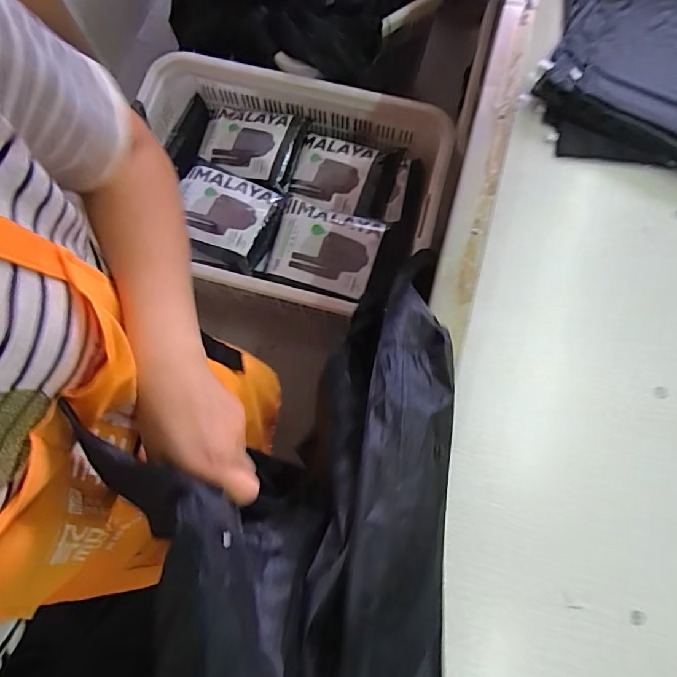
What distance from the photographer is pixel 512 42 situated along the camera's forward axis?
66.2 cm

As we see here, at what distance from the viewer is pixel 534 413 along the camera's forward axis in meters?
0.523

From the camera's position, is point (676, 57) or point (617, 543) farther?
point (676, 57)

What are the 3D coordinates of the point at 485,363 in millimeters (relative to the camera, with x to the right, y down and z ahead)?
(177, 31, 538)

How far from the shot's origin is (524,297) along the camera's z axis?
0.558 metres

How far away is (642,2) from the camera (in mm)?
661

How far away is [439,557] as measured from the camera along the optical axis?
406mm

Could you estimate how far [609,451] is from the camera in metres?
0.512

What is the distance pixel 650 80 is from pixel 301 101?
814 mm

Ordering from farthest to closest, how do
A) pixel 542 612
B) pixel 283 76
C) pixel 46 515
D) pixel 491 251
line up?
pixel 283 76
pixel 491 251
pixel 542 612
pixel 46 515

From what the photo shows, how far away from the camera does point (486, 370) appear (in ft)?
1.760

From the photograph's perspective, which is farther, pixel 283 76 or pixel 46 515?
pixel 283 76

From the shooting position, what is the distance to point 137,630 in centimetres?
70.8

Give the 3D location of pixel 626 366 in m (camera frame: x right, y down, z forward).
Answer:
(0.347, 0.034, 0.537)

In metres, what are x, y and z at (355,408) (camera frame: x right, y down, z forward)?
(0.020, 0.084, 0.533)

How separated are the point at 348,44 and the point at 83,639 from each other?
1.337m

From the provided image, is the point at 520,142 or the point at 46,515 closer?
the point at 46,515

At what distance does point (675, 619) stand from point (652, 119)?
59.8 centimetres

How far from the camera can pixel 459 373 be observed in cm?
52.9

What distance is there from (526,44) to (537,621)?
74.9 cm

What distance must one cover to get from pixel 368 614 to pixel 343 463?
14.4 centimetres

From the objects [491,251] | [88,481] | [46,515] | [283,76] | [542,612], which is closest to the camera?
[46,515]

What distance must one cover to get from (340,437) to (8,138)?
0.386 meters
